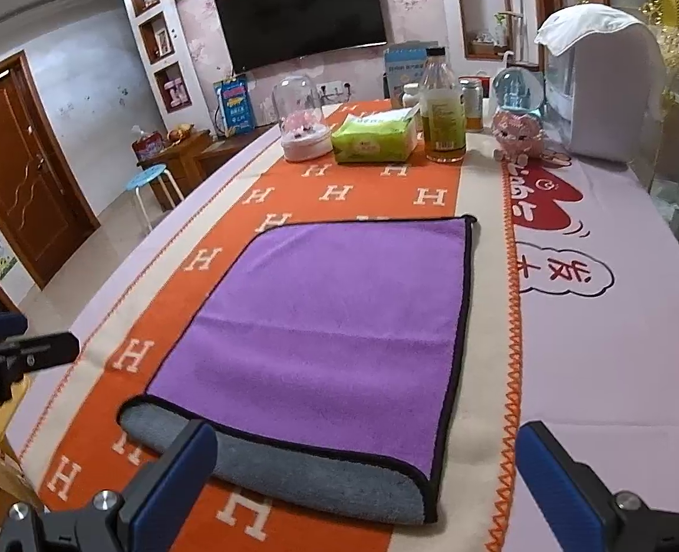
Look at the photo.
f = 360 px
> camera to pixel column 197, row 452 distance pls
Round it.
Pixel column 197, row 452 appears at a camera distance of 9 centimeters.
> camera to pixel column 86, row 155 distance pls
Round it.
Pixel column 86, row 155 appears at a camera distance of 289 centimeters.
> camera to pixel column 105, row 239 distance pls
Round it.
Pixel column 105, row 239 appears at a camera distance of 271 centimeters.
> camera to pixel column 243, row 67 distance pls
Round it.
Pixel column 243, row 67 appears at a camera distance of 222 centimeters.
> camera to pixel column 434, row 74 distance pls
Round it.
Pixel column 434, row 74 appears at a camera distance of 49 centimeters.
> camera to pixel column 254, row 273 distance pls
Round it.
Pixel column 254, row 273 appears at a camera distance of 43 centimeters.
